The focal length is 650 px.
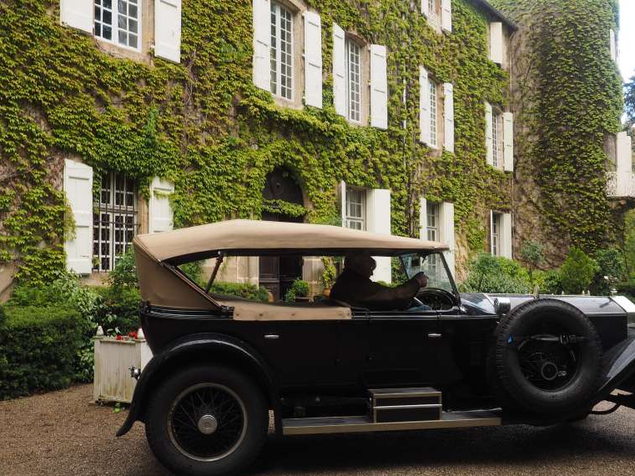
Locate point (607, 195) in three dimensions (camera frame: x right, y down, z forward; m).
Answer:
(9.36, -1.36, 20.78)

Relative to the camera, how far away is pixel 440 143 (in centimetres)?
1817

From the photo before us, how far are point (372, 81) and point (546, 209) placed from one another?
8686 mm

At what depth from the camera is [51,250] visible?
358 inches

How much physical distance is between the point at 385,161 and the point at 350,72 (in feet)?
7.29

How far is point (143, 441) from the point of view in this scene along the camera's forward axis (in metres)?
5.51

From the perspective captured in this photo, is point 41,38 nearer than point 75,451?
No

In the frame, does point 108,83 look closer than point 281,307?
No

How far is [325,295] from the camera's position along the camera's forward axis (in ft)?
17.5

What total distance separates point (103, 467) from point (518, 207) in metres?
18.6

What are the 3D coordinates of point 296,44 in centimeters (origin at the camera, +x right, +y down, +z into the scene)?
(-41, -394, 1364)

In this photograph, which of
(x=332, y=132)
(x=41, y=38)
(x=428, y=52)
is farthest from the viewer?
(x=428, y=52)

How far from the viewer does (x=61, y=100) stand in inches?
371

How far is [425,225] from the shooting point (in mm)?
17196

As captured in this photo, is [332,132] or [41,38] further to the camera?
[332,132]

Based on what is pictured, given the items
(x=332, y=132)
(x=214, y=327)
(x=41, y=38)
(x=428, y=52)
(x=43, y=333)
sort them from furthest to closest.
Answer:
(x=428, y=52)
(x=332, y=132)
(x=41, y=38)
(x=43, y=333)
(x=214, y=327)

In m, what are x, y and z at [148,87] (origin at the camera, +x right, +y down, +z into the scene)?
(-2.65, -2.34, 10.52)

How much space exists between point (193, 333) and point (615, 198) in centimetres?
1947

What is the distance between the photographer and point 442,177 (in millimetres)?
17765

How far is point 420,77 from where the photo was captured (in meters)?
17.4

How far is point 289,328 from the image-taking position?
4.58 metres

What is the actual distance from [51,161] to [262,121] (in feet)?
13.6

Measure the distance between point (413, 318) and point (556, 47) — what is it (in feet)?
63.3
